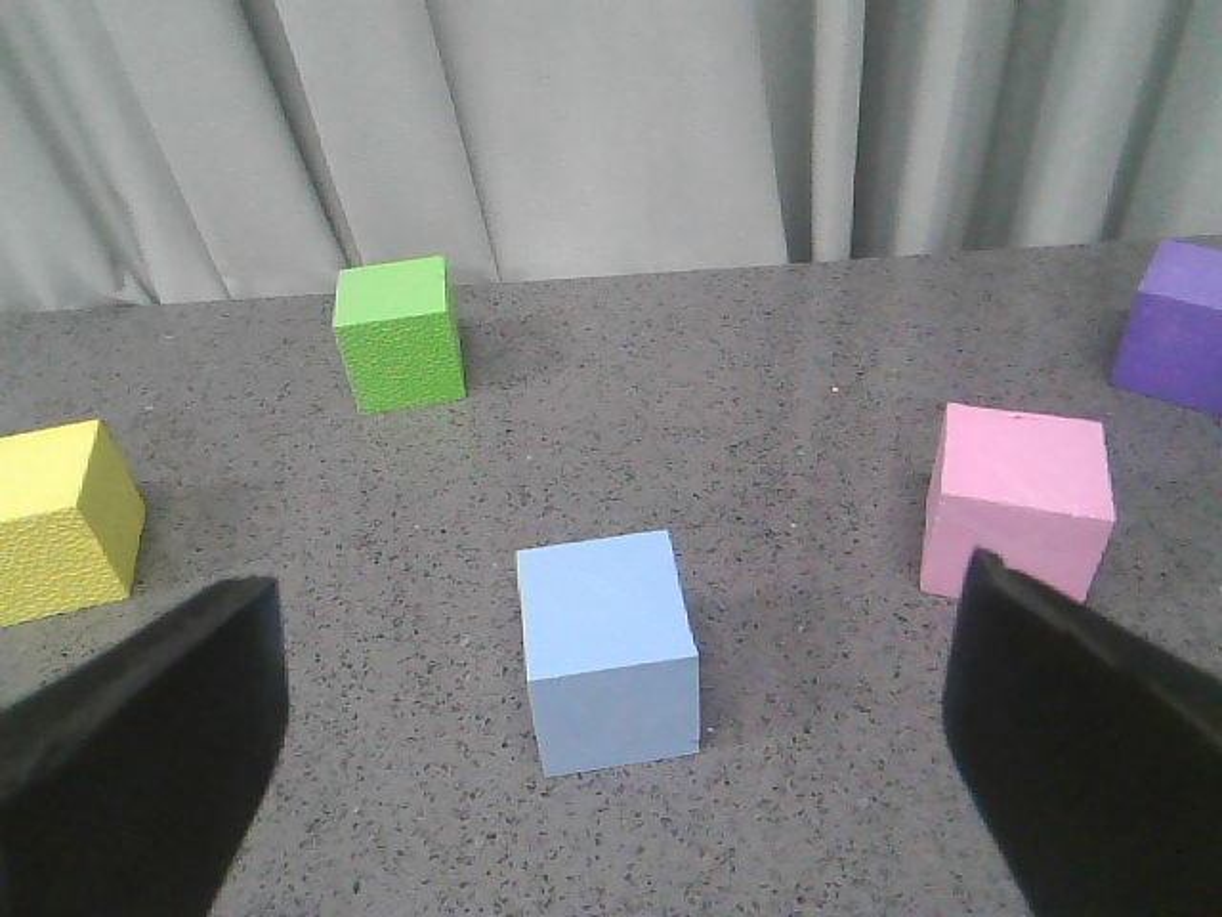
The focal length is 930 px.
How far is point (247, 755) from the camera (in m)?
0.086
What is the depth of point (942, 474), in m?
0.378
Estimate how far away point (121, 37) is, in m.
0.521
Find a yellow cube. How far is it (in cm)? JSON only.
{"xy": [69, 497], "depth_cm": 40.0}
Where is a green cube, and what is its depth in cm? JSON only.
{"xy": [396, 329], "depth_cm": 49.9}
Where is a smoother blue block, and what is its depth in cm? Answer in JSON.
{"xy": [613, 663], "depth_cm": 31.5}
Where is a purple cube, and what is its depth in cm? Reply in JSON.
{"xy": [1169, 358], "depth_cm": 47.8}
